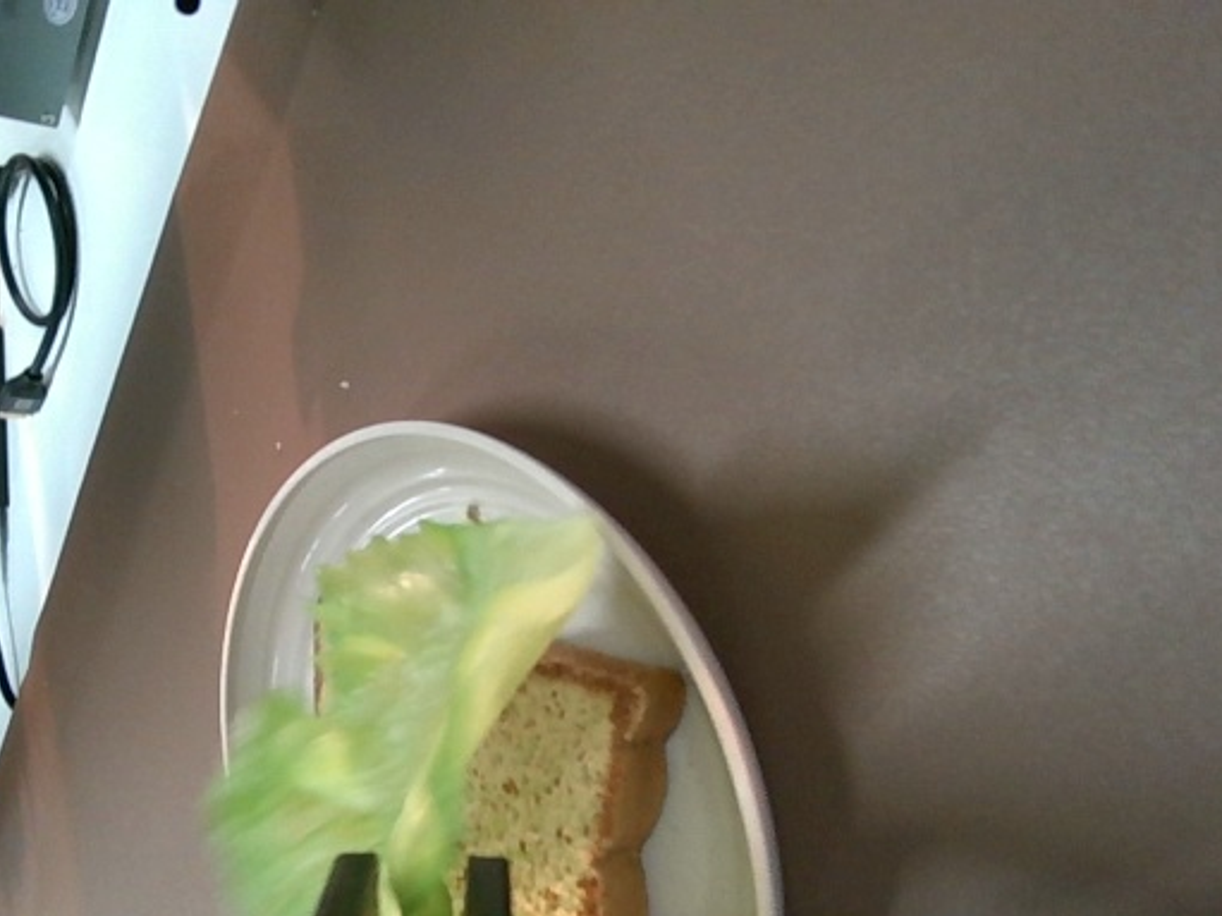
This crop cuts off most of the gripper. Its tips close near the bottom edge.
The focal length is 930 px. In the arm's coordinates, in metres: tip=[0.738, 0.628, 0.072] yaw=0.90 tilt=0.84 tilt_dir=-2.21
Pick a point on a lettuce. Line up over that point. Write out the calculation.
Lettuce: pixel (438, 615)
Going straight down, the gripper lands at: (592, 840)
Gap right in the image ~ -0.022 m
Gap up in the image ~ 0.048 m
Image right, in the arm's axes = (cos(yaw), sin(yaw)) = (cos(0.90), sin(0.90)) = (0.622, 0.783)
Image up, in the arm's axes = (-sin(yaw), cos(yaw)) = (-0.783, 0.622)
Move = gap right * image right + gap up * image up = -0.022 * (0.622, 0.783) + 0.048 * (-0.783, 0.622) = (-0.051, 0.013) m
Target = tip + move = (0.738, 0.628) + (-0.051, 0.013) = (0.687, 0.641) m
Length of the move = sqrt((-0.051)**2 + 0.013**2) = 0.053 m
Already lined up (within 0.02 m)? 0.053 >= 0.02, so no
